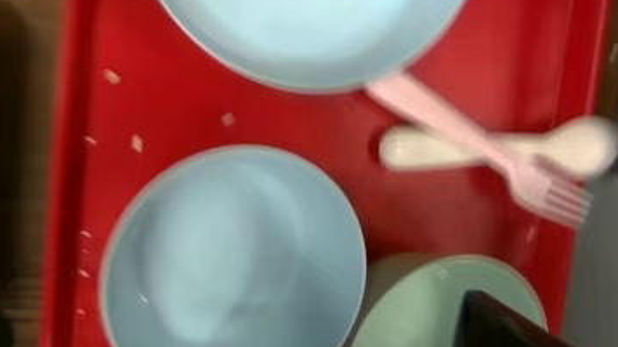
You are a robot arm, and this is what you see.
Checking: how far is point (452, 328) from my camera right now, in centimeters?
35.1 cm.
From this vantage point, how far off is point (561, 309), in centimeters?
36.8 cm.
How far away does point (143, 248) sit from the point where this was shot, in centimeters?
26.9 cm.
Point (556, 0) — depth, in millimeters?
343 mm.
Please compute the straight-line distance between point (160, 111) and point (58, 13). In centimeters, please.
6.6 cm.
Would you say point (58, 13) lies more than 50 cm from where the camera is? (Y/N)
N.
